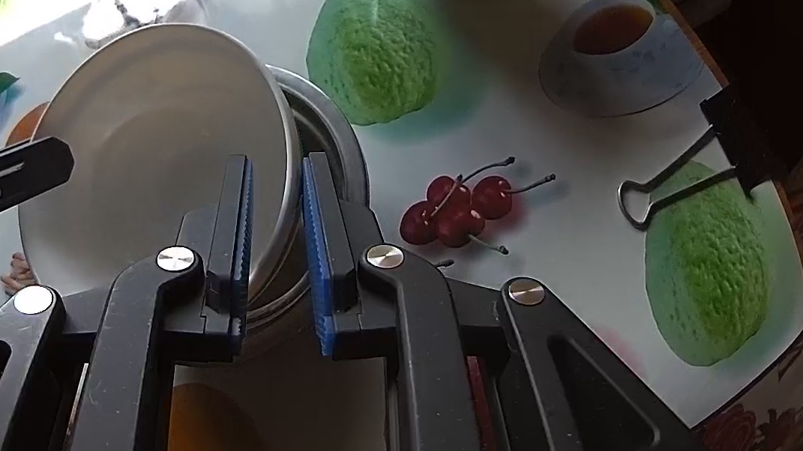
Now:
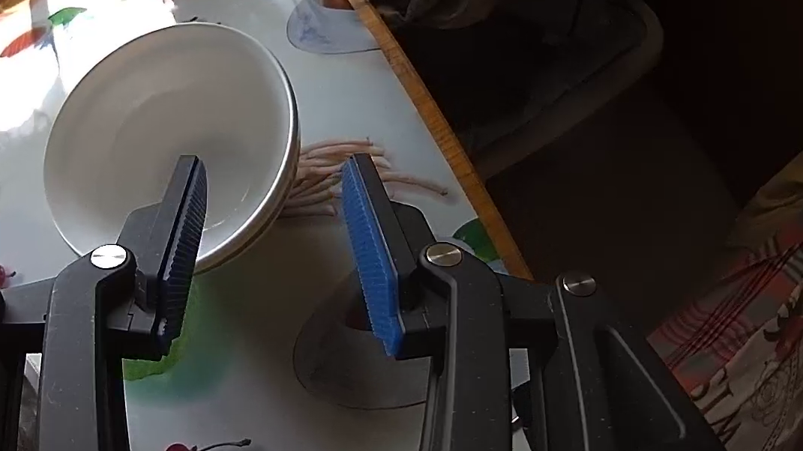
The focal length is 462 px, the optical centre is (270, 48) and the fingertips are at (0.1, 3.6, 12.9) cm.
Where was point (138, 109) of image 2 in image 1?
out of view
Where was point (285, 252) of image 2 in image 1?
[513, 4]
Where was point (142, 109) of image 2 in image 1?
out of view
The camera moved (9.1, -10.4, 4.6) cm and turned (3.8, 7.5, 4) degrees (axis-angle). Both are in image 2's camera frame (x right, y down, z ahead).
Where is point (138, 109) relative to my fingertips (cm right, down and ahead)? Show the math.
In image 1: out of view, so can't triangulate
Depth by eye ≈ 20.4 cm
Right of the camera ≈ -6.0 cm
Down from the camera ≈ 2.8 cm
Offset = (right, down, depth) - fingertips = (-6.0, 2.8, 20.4) - (0.1, 3.6, 12.9) = (-6.1, -0.8, 7.5) cm
Between the fingers? no
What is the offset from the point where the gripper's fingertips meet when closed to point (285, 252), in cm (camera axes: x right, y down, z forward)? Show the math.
In image 1: (513, 4)
Lens distortion: too large to triangulate
Depth by eye ≈ 18.5 cm
Right of the camera ≈ 0.7 cm
Down from the camera ≈ 8.7 cm
Offset = (right, down, depth) - fingertips = (0.7, 8.7, 18.5) - (0.1, 3.6, 12.9) = (0.6, 5.1, 5.6) cm
Between the fingers? no
